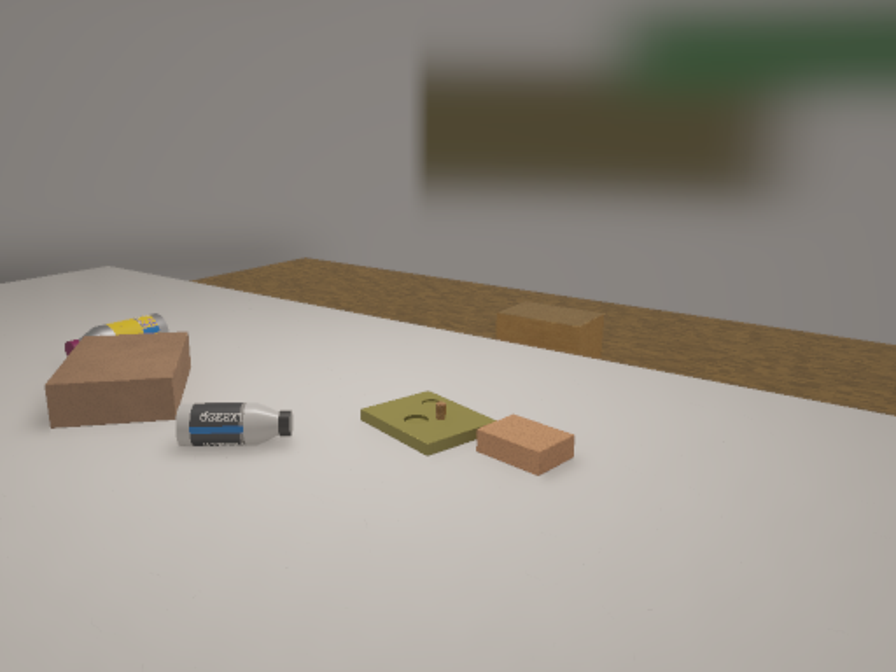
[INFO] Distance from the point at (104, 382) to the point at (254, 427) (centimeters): 21 cm
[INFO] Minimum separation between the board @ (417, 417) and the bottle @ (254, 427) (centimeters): 9 cm
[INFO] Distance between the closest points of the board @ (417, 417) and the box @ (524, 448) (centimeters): 2 cm
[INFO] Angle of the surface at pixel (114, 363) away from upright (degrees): 90 deg
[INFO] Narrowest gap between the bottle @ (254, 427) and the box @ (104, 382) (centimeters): 6 cm
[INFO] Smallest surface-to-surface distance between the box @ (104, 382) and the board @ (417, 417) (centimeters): 23 cm
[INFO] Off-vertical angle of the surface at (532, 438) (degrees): 89 deg
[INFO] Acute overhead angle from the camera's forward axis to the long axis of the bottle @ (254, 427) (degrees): 86 deg
